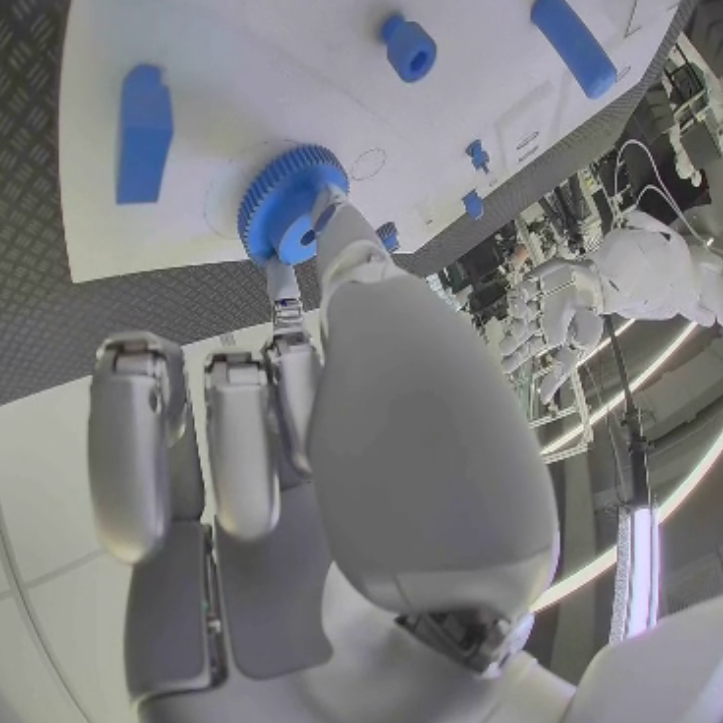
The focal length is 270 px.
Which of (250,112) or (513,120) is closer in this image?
(250,112)

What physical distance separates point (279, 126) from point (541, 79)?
179 mm

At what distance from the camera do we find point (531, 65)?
101 millimetres

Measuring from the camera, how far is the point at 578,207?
0.563m

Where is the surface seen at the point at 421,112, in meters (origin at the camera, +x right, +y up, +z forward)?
(0.034, 0.106, 0.115)

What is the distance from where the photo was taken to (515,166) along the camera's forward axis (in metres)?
0.230

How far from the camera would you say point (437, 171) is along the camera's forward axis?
0.610 feet

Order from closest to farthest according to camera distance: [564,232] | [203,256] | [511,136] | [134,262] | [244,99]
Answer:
[244,99] → [134,262] → [203,256] → [511,136] → [564,232]

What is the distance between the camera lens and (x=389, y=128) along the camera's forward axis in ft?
0.380

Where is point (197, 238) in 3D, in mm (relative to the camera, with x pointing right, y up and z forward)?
(-80, 46, 108)

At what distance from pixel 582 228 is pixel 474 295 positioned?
3.836 ft

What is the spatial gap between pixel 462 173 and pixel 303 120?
0.590 feet

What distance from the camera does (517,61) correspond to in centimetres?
9.6

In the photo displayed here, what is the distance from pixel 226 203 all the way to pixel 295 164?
36mm

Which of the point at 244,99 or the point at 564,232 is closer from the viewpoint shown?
the point at 244,99

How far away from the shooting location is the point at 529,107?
14.1cm

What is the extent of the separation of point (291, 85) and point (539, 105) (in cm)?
20.0

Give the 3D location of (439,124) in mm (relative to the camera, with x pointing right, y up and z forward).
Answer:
(49, 114, 132)

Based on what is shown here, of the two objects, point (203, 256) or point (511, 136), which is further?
point (511, 136)

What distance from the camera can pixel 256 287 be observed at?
0.206 metres

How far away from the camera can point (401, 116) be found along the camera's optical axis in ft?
0.367

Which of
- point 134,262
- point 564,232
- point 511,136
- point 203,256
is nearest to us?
point 134,262

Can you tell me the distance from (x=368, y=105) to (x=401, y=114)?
0.026 metres
